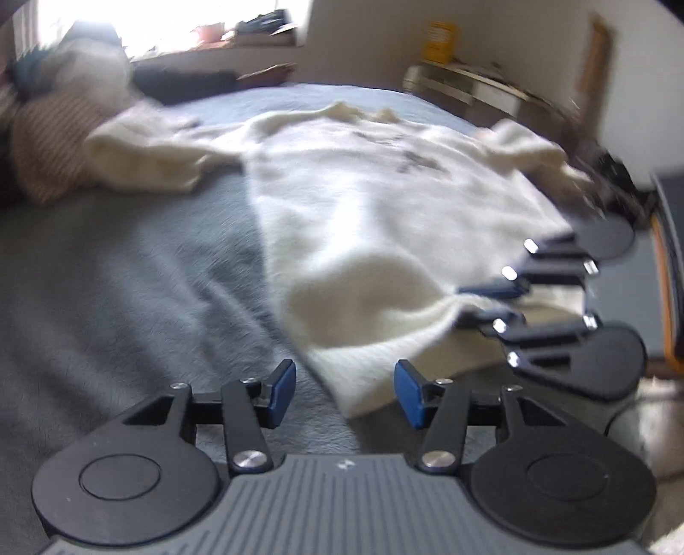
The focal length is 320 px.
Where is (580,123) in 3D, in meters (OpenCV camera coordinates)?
(1.289, -0.910, 1.186)

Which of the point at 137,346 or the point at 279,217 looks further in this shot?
the point at 279,217

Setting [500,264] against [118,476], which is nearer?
[118,476]

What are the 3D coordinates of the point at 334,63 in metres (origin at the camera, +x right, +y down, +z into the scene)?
(-0.061, -1.342, 1.533)

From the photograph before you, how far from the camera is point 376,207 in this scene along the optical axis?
0.299 metres

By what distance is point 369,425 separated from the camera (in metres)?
0.172

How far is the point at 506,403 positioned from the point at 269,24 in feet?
7.310

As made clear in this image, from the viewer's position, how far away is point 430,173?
415mm

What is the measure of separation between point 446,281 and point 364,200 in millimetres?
112

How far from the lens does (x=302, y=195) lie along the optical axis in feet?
0.995

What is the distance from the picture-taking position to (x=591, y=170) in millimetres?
1153

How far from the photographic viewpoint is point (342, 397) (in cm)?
17.2

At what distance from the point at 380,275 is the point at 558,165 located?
0.572 m

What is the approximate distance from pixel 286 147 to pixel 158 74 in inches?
25.29

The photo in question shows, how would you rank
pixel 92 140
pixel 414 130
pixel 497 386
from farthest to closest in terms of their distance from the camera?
pixel 414 130 > pixel 92 140 > pixel 497 386

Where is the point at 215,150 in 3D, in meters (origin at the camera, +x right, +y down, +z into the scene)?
(-0.159, -0.171, 0.338)

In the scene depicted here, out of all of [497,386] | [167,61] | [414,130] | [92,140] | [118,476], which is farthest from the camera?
[167,61]

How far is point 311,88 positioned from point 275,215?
0.886m

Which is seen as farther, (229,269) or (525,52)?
(525,52)

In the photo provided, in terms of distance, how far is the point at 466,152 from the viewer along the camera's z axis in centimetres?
51.5

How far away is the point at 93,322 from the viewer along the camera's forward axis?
0.595 ft

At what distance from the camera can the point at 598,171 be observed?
1.108 metres

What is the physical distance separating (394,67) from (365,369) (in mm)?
2065
